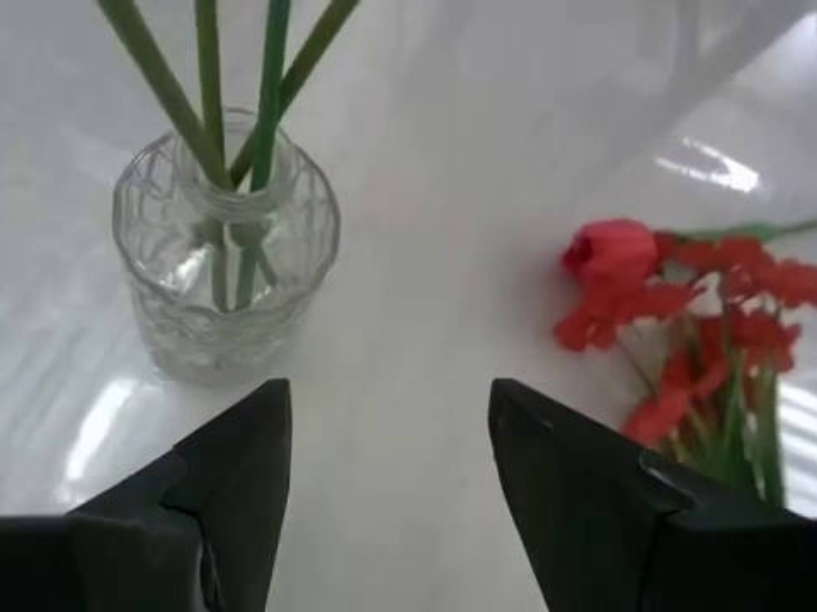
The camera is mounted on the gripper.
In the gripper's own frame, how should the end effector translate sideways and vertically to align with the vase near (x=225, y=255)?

3.9 centimeters left, then 2.1 centimeters up.

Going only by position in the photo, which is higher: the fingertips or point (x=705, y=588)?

The fingertips.

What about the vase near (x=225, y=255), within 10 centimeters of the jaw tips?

Yes.

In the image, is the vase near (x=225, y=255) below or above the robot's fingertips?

Above.

